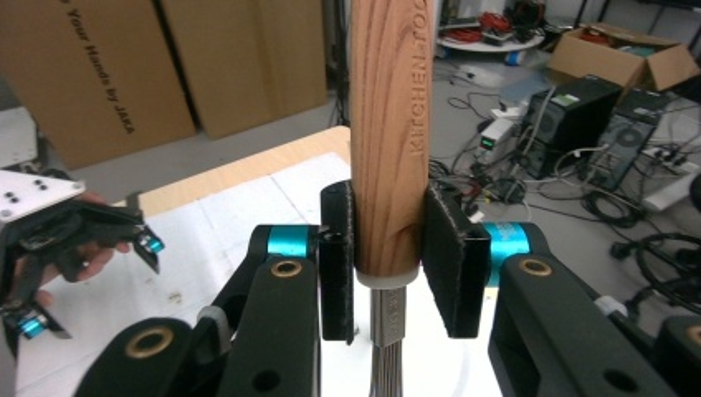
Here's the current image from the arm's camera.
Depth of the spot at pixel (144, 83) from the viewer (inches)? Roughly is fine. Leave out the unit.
64
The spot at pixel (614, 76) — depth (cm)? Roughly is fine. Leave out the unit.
199
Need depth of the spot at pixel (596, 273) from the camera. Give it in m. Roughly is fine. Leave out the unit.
1.22
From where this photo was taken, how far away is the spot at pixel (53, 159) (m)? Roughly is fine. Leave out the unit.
1.73
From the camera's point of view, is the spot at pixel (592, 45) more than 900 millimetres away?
yes
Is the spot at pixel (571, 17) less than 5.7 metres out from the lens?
yes
